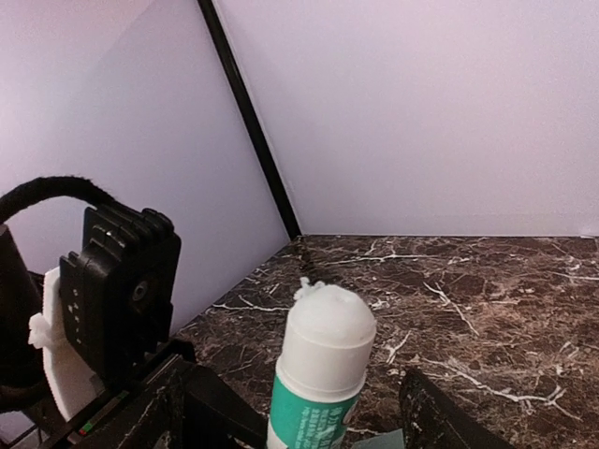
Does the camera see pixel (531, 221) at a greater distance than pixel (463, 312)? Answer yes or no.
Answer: yes
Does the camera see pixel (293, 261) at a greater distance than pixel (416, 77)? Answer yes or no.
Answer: yes
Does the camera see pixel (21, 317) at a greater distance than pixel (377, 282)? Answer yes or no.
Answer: no
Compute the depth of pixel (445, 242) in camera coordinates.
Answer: about 63.5 cm
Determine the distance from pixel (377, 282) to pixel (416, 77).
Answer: about 42.0 cm
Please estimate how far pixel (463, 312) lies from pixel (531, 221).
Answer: about 28.6 cm
